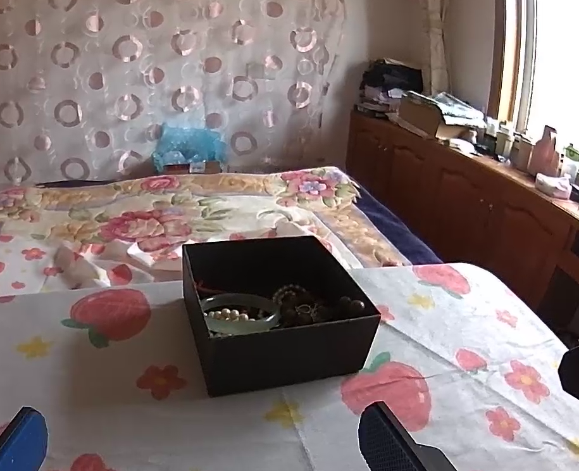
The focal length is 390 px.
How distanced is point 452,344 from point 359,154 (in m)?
2.06

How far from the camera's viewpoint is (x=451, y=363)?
1.053 ft

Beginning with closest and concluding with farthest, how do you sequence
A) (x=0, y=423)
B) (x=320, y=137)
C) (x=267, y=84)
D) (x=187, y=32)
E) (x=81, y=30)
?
(x=0, y=423), (x=81, y=30), (x=187, y=32), (x=267, y=84), (x=320, y=137)

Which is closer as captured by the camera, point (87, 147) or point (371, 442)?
point (371, 442)

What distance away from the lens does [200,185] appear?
54.16 inches

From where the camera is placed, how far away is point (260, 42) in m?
1.94

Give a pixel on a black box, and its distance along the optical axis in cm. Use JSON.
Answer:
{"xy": [284, 340], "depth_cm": 25.0}

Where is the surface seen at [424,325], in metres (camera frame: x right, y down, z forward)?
(0.138, 0.083, 0.367)

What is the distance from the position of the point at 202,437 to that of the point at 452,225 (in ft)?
5.41

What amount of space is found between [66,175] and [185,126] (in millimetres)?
706

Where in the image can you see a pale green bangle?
(241, 312)

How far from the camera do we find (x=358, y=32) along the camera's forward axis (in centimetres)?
211.5

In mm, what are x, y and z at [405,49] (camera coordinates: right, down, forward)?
(788, -1194, 2227)

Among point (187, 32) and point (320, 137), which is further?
point (320, 137)

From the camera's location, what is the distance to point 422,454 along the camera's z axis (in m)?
0.08

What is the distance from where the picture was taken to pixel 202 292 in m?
0.34

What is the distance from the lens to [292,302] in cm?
33.4

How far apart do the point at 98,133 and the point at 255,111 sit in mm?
863

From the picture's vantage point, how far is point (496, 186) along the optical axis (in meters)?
1.41
